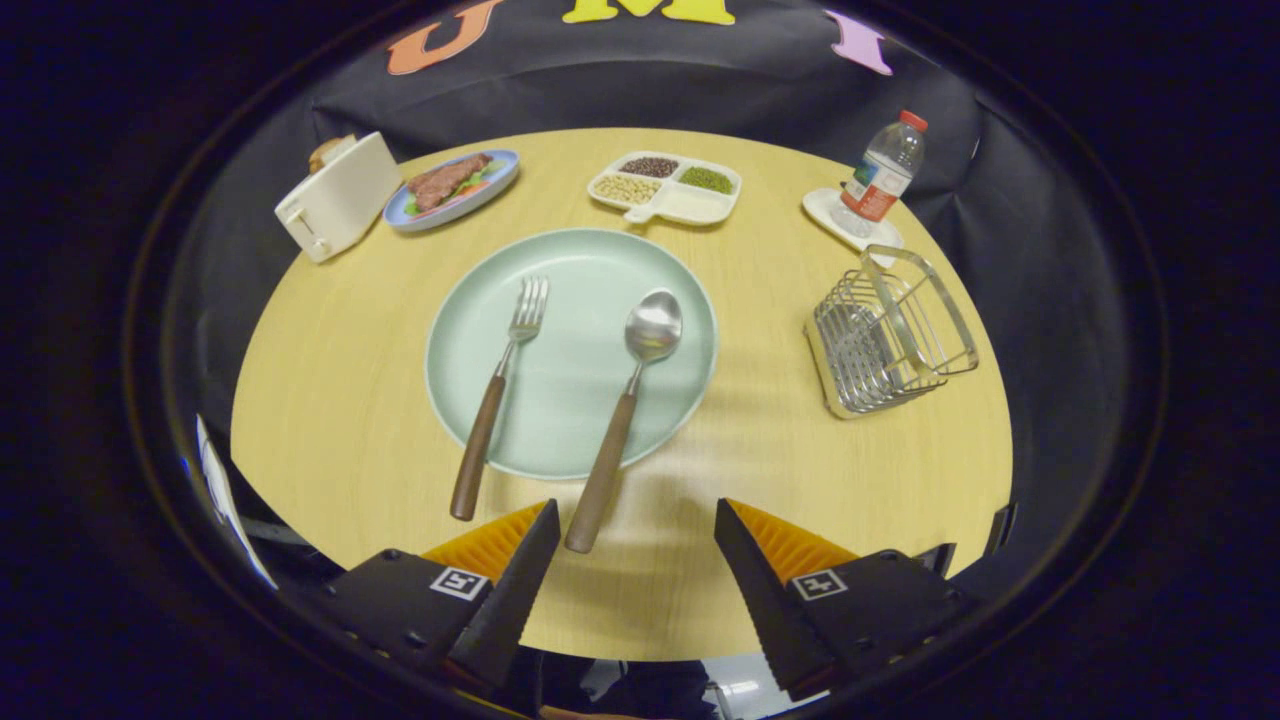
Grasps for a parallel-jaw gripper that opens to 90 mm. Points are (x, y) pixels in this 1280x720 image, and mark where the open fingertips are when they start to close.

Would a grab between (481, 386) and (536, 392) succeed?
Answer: Yes

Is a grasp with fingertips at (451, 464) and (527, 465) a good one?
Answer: Yes

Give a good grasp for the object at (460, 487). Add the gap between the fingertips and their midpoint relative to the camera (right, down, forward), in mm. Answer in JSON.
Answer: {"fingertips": [[458, 435], [534, 445]], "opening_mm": 53, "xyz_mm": [-93, 51, 173]}

